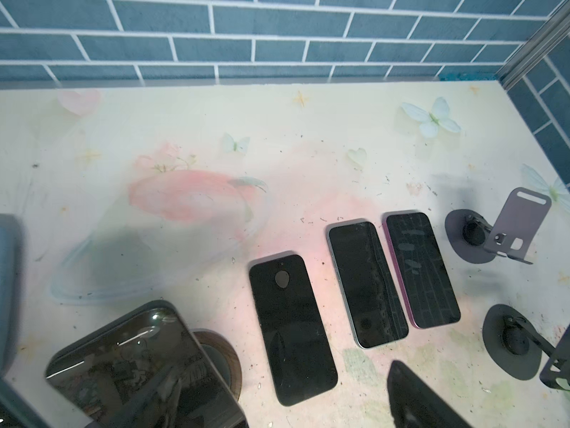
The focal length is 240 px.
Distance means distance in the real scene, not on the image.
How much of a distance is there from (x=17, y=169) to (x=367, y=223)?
462 mm

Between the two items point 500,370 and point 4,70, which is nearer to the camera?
point 500,370

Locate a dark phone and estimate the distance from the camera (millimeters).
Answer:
[126,366], 137 millimeters

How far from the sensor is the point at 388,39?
44.9 centimetres

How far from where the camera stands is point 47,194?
298 mm

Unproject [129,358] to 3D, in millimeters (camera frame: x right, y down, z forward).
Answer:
(-94, 81, 137)

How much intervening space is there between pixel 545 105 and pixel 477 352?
20.26 inches

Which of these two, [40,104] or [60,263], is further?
[40,104]

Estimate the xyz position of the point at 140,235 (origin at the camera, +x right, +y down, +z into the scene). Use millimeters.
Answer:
(-180, 26, 294)

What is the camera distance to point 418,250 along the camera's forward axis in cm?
33.6

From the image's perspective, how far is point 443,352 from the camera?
0.962 feet

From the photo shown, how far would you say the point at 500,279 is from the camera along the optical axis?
350 mm

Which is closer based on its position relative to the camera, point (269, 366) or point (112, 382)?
point (112, 382)

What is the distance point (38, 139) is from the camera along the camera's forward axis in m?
0.326

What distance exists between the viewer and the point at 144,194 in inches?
12.50

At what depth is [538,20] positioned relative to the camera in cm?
48.1

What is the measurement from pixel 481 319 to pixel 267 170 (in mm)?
354

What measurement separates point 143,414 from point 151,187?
30.6 centimetres
